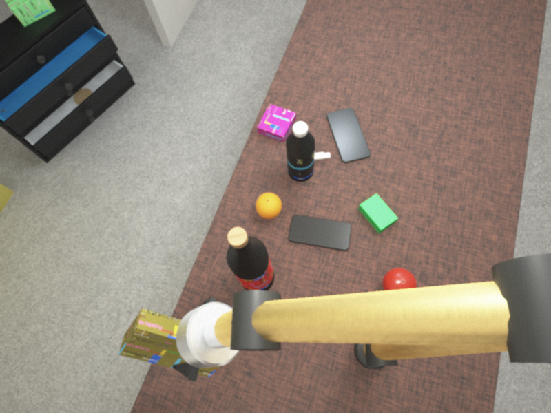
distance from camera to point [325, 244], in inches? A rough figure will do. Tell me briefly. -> Looks like 35 in.
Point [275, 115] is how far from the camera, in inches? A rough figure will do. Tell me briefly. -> Estimated at 40 in.
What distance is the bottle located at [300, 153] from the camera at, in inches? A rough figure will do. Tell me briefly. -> It's roughly 33 in from the lens.
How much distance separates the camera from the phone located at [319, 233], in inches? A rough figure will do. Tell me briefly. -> The camera is 36 in from the phone located at [319, 233].
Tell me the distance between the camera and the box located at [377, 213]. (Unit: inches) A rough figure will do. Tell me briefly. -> It's 35 in away.
